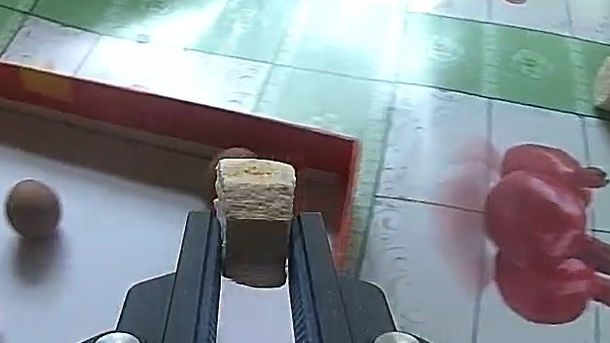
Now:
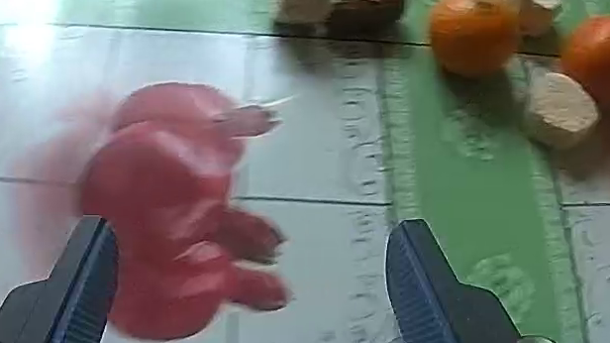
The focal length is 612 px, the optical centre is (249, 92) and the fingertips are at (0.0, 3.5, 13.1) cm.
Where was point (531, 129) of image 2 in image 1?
out of view
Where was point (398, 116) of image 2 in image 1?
out of view
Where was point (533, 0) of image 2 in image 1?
out of view
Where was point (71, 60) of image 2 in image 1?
[456, 118]
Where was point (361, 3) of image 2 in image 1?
out of view
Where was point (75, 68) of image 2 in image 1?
[461, 124]
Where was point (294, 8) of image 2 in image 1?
out of view
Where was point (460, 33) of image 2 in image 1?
out of view
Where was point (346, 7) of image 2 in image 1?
out of view
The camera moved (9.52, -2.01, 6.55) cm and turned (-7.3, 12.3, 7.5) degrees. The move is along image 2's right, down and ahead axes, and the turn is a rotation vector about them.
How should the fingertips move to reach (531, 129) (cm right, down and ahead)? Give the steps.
Match in image 1: out of view, so can't triangulate
Depth ≈ 19.2 cm
Right of the camera ≈ 9.6 cm
Down from the camera ≈ 1.3 cm
Offset = (right, down, depth) - fingertips = (9.6, 1.3, 19.2) - (0.0, 3.5, 13.1) = (9.6, -2.2, 6.1) cm
Between the fingers? no
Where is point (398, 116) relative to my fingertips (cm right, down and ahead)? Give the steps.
Match in image 1: out of view, so can't triangulate
Depth ≈ 19.8 cm
Right of the camera = (x - centre x) * depth / focal length = (398 - 249) * 19.8 / 612 = 4.8 cm
Down from the camera = (y - centre y) * depth / focal length = (116 - 92) * 19.8 / 612 = 0.8 cm
Offset = (right, down, depth) - fingertips = (4.8, 0.8, 19.8) - (0.0, 3.5, 13.1) = (4.8, -2.7, 6.7) cm
Between the fingers? no
